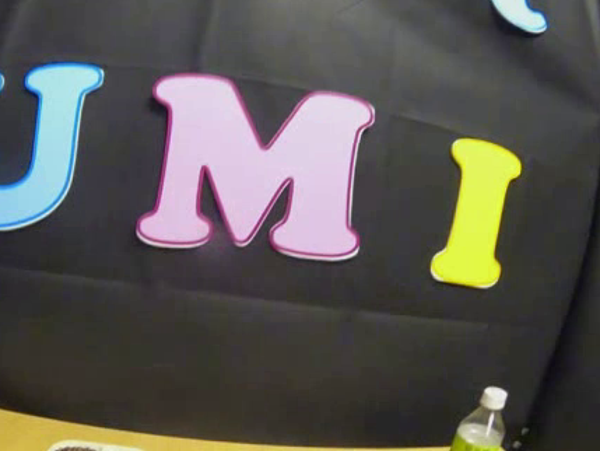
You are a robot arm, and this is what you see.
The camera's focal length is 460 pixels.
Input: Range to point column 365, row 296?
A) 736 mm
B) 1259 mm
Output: A
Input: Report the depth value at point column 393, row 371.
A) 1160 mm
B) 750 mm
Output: B
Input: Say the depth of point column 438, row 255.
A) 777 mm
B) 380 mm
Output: A
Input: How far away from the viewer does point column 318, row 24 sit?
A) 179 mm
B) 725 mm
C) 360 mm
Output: B
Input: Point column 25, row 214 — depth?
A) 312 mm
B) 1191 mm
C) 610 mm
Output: C
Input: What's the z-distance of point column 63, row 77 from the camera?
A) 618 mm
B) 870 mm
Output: A
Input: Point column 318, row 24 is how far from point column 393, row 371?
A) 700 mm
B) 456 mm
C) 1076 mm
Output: A
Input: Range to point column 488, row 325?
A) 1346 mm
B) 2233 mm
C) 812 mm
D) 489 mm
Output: C
